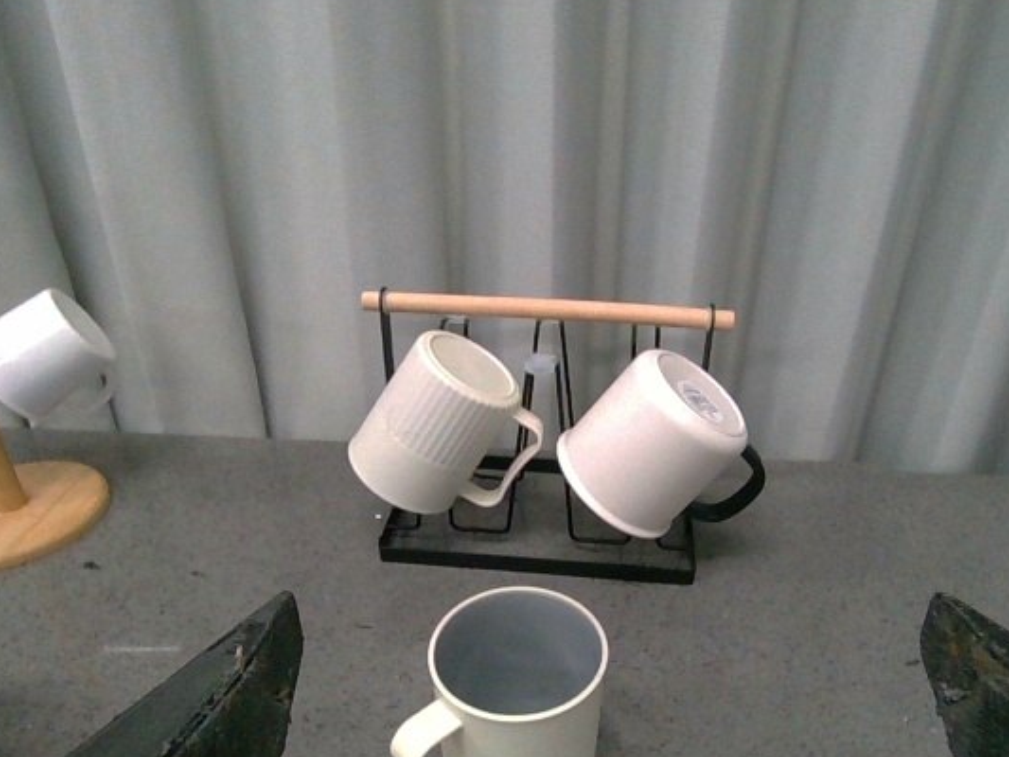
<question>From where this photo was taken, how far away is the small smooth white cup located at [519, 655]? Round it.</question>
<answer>40 cm.</answer>
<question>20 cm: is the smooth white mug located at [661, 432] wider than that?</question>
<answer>No.</answer>
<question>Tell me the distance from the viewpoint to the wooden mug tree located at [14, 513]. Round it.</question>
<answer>57 cm.</answer>
